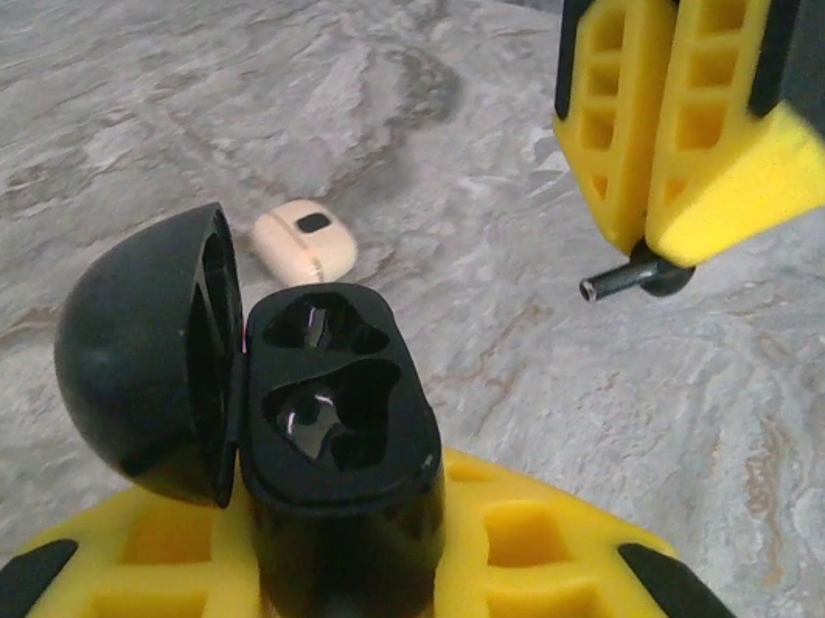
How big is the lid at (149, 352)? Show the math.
Real span ≈ 3.0 cm
Edge pixels: (149, 227), (149, 489)
Apparent span = 489 - 227 = 262 px
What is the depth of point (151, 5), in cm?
54.4
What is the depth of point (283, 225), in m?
0.311
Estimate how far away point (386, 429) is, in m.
0.066
